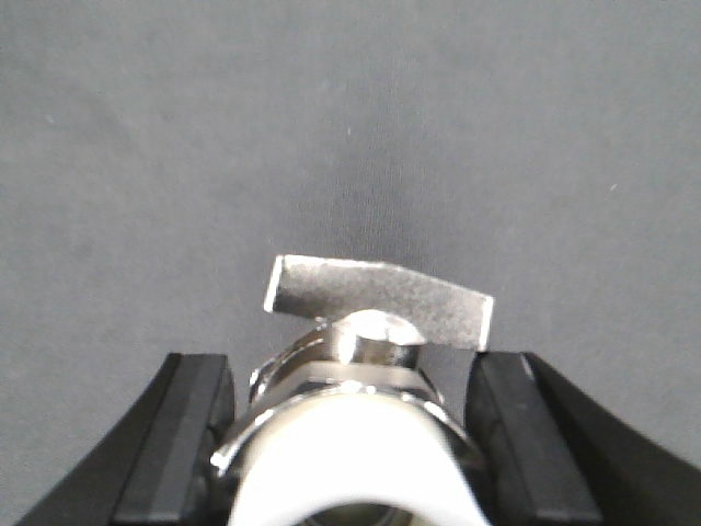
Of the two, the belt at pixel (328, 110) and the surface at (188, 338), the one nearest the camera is the surface at (188, 338).
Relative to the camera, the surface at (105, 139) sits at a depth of 0.501 m.
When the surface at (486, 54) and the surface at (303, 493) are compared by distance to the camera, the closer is the surface at (303, 493).
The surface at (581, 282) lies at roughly 0.457 m from the camera.
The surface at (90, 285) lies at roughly 0.444 m from the camera.
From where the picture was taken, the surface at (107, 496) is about 0.075 m away.
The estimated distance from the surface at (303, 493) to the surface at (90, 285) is 0.421 m.
